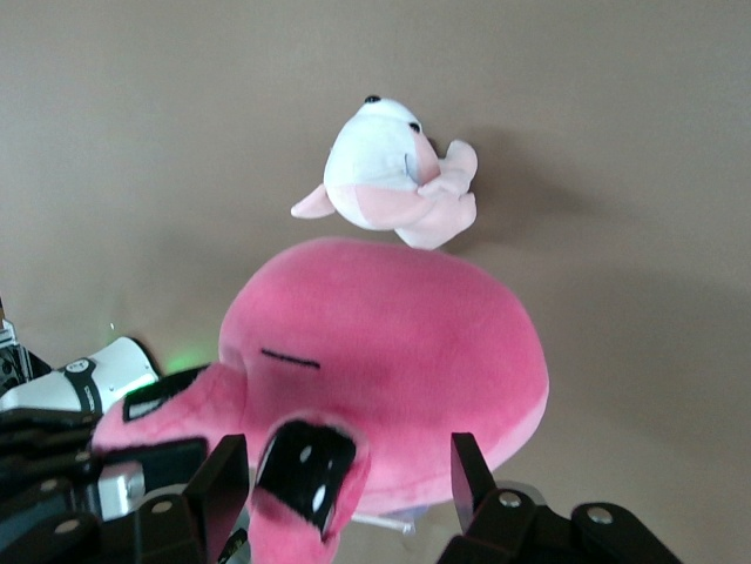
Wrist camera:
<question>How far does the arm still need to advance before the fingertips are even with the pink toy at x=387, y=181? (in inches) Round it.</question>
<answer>9 in</answer>
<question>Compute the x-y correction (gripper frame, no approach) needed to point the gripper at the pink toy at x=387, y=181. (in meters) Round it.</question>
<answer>right 0.02 m, up 0.12 m</answer>
